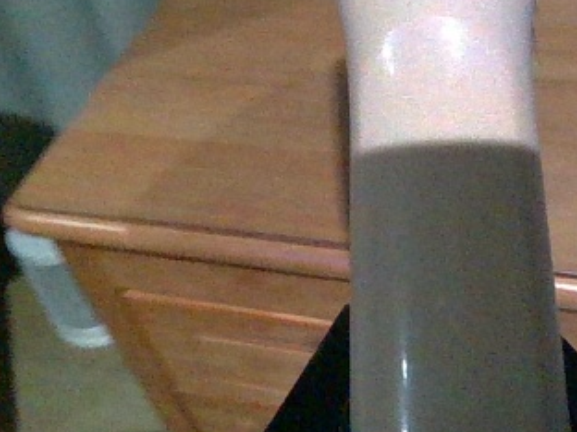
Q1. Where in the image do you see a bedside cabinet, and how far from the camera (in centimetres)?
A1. (226, 87), 50.6 centimetres

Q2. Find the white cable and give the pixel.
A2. White cable not found

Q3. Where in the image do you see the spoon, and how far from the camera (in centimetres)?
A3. Can't see any spoon

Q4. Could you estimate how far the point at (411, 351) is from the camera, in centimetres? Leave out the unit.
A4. 7.3

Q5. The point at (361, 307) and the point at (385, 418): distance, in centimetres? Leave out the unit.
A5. 1.2

